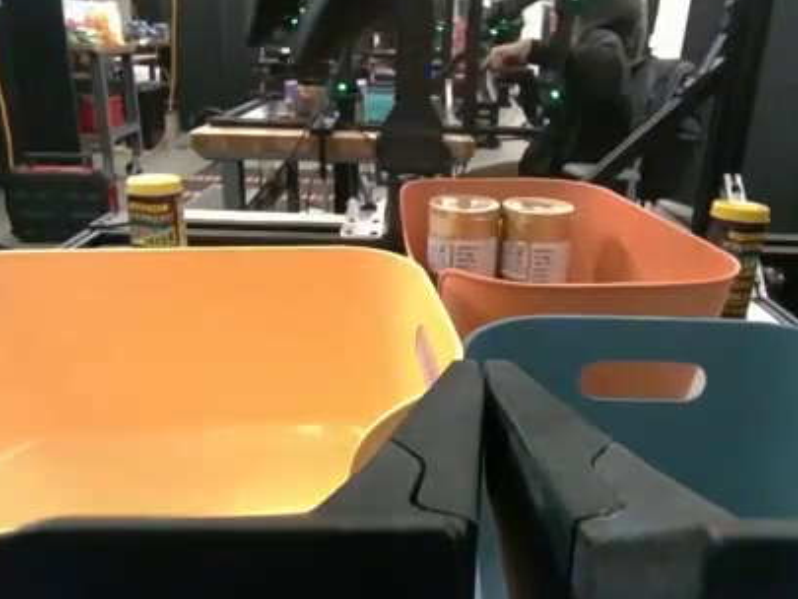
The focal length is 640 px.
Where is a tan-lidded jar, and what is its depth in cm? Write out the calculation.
Position in the image: (460, 213)
Edges: (428, 236), (497, 236)
Size in pixels = 497 − 428 = 69 px
Physical size ≈ 5.9 cm
Distance from the camera = focal length × physical size / size in pixels = 640 × 5.9 / 69 = 54.7 cm
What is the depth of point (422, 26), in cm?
65.3
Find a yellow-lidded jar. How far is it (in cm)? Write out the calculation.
Position in the image: (154, 190)
Edges: (129, 212), (180, 208)
Size in pixels = √((180 − 129)² + (212 − 208)²) = 51 px
Physical size ≈ 4.8 cm
Distance from the camera = focal length × physical size / size in pixels = 640 × 4.8 / 51 = 60.2 cm
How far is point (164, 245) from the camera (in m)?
0.620
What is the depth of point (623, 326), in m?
0.299
